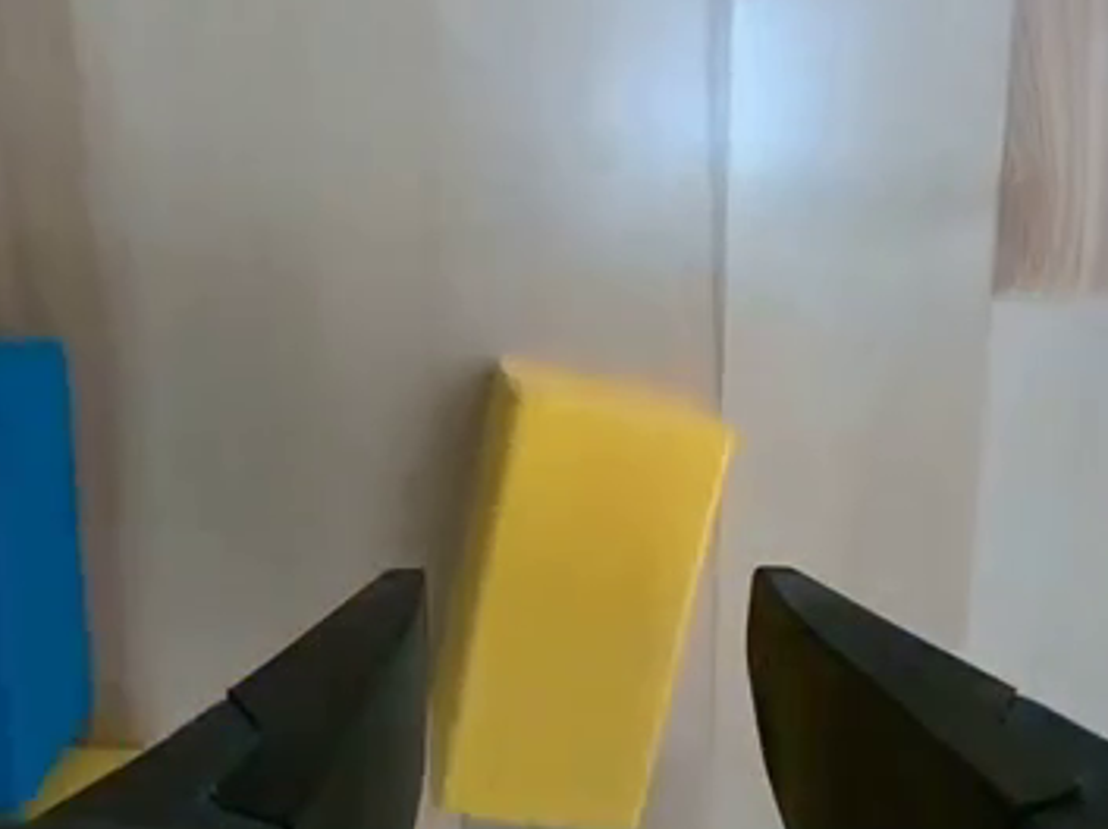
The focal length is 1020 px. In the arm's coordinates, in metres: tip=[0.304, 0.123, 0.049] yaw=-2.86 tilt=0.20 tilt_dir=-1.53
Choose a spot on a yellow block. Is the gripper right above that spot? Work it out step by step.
Yellow block: at (582, 595)
Going straight down, the gripper lands at: (565, 559)
Error right in the picture ≈ 0.002 m
Error up in the picture ≈ -0.005 m
Picture right, in the arm's axes = (cos(yaw), sin(yaw)) = (cos(-2.86), sin(-2.86)) = (-0.961, -0.278)
Picture up, in the arm's axes = (-sin(yaw), cos(yaw)) = (0.278, -0.961)
Move = error right × picture right + error up × picture up = 0.002 × (-0.961, -0.278) + (-0.005) × (0.278, -0.961) = (-0.003, 0.004) m
New position = tip + move = (0.304, 0.123) + (-0.003, 0.004) = (0.301, 0.127) m
Length of the move = √((-0.003)² + 0.004²) = 0.005 m
Lined up (within 0.02 m)? 0.005 < 0.02, so yes
